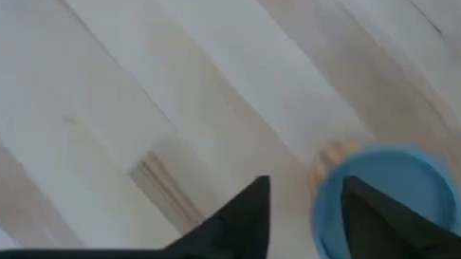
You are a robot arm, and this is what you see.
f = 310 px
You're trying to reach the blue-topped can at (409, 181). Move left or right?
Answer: Right
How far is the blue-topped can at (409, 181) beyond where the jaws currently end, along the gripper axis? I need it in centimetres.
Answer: 6 centimetres
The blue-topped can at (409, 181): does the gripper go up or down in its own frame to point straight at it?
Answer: Down
